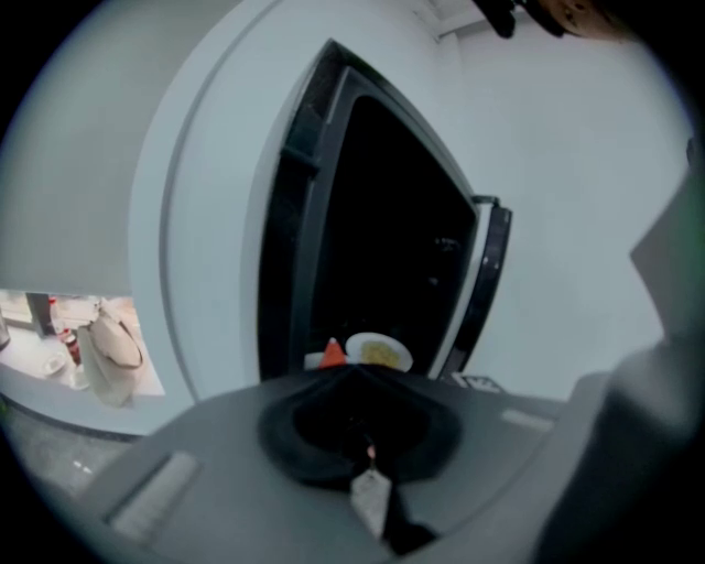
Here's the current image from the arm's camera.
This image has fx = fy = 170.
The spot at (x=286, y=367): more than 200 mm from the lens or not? no
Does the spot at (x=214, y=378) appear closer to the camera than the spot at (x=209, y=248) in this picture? no
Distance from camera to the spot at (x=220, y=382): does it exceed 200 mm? yes
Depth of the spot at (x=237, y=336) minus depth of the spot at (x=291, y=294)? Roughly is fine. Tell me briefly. Around 311 mm, I think.
